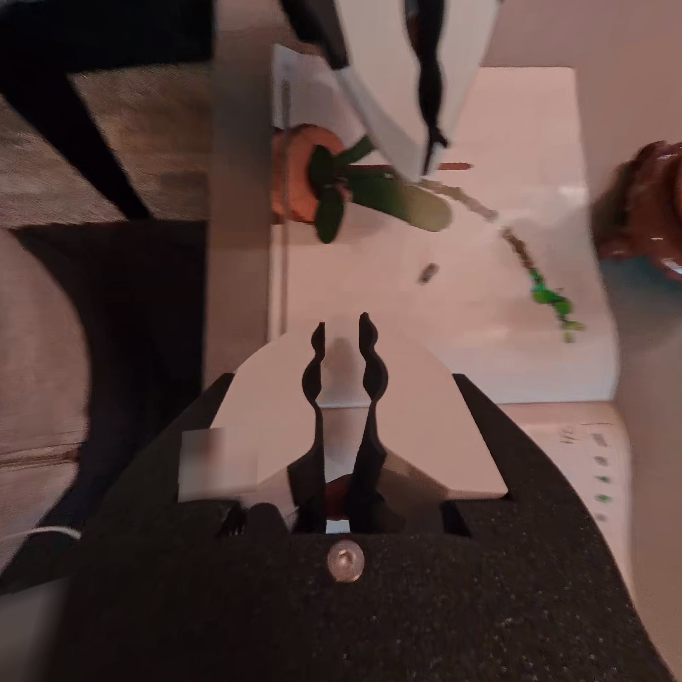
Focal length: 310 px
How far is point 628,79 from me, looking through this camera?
19 centimeters, roughly.
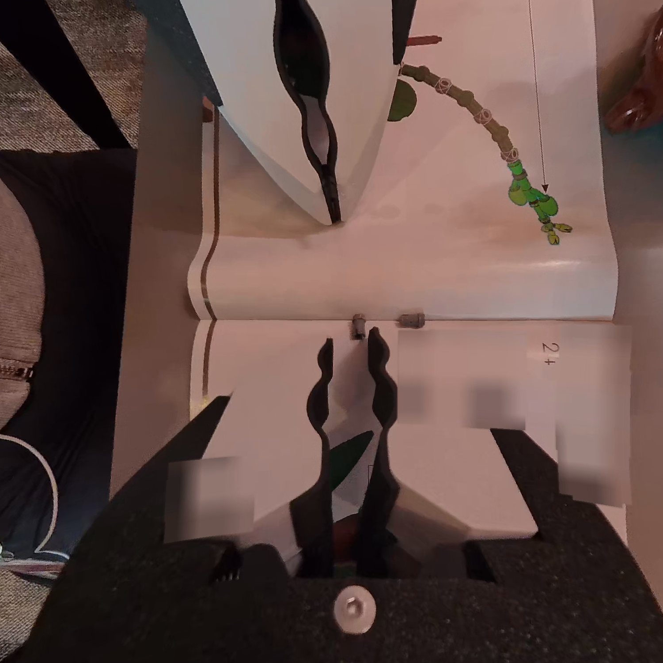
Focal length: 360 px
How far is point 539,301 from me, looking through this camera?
15 centimeters, roughly.
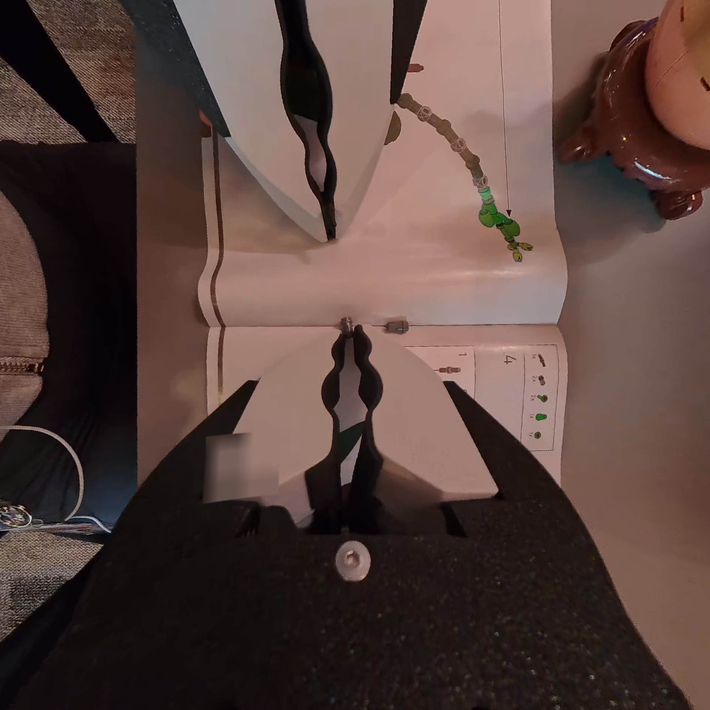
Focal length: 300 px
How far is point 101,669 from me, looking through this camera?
4 centimeters, roughly.
